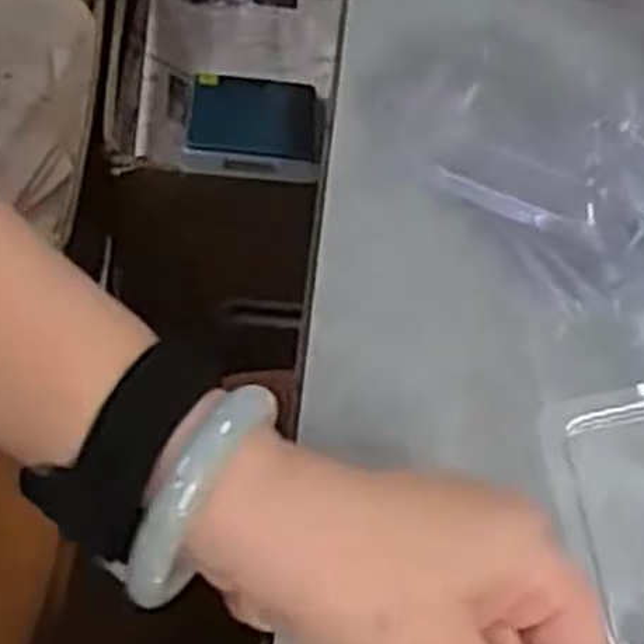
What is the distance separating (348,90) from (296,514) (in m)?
0.225

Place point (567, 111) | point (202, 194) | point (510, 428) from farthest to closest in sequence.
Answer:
1. point (202, 194)
2. point (567, 111)
3. point (510, 428)

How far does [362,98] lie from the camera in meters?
0.460

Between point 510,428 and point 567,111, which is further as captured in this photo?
point 567,111

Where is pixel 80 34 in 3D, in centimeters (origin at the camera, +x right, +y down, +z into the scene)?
(-22.3, -26.5, 97.5)

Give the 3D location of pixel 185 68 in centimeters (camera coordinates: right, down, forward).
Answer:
(-11.6, -21.7, 91.0)

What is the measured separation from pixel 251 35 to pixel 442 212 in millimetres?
567

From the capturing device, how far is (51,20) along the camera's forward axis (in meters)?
0.964

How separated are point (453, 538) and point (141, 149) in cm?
59.9

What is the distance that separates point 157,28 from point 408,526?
717 mm

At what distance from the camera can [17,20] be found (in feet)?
3.155

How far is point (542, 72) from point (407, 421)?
0.554ft

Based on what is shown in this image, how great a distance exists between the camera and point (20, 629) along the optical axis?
534 millimetres

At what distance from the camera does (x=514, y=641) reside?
333mm

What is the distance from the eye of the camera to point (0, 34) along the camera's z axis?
0.975 metres

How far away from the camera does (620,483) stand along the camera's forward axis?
0.394 metres

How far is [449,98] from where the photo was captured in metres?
0.463

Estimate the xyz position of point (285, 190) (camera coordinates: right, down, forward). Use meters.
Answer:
(-0.028, -0.102, 0.836)

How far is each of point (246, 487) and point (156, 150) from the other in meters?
0.591

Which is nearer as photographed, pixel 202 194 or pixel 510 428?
pixel 510 428

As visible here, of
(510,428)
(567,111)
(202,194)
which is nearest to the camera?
(510,428)

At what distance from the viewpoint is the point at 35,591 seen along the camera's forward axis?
21.43 inches
